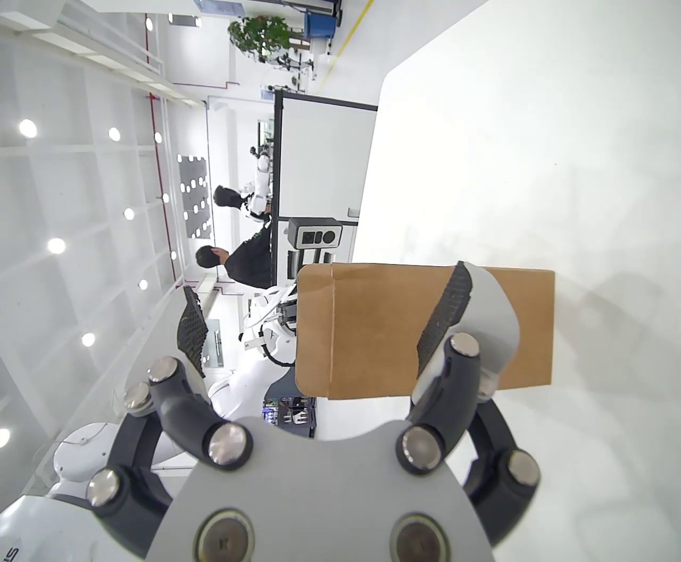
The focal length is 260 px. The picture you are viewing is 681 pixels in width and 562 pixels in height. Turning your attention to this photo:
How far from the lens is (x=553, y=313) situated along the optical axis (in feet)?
0.558

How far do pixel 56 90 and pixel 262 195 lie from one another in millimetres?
3362

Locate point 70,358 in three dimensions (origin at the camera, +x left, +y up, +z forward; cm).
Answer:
(358.5, -125.0, 338.4)

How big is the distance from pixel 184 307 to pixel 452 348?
0.095 metres

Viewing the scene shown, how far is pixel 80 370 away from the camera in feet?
11.597

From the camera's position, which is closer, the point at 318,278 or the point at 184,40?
the point at 318,278

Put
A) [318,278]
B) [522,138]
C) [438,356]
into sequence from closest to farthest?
1. [438,356]
2. [318,278]
3. [522,138]

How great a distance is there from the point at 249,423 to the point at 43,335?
4.690m

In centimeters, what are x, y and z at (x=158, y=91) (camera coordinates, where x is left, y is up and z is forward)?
(307.3, 322.3, 447.4)

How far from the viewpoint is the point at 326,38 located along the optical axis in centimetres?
420.7

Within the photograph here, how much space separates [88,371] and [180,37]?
5968mm

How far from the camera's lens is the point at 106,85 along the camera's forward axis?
141.19 inches

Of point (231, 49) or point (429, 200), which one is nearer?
point (429, 200)

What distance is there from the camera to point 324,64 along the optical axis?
4711 mm

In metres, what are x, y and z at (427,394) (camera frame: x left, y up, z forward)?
(-0.027, -0.034, 0.067)

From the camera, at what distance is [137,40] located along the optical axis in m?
3.816

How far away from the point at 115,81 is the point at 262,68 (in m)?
2.521

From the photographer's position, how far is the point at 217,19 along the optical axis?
14.517 ft

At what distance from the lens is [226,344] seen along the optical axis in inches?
224.66

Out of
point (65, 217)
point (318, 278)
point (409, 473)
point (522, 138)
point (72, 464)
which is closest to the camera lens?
point (409, 473)

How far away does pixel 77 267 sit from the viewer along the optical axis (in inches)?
137.09

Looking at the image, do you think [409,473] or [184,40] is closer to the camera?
[409,473]

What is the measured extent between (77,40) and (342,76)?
3218 mm
